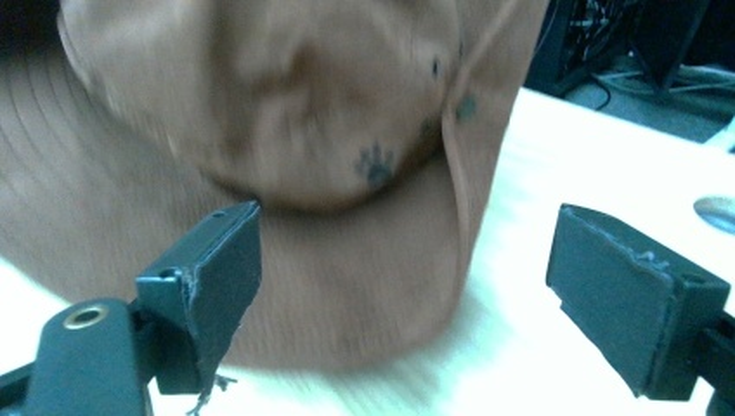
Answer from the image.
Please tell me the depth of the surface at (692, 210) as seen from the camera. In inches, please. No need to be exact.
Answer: 12 in
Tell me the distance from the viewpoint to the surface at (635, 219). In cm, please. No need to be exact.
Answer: 30 cm
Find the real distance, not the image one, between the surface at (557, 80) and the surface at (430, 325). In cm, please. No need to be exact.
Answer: 165 cm
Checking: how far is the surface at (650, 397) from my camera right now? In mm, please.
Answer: 69 mm
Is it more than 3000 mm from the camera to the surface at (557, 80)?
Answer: Nope
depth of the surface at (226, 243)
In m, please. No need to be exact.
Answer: 0.08 m
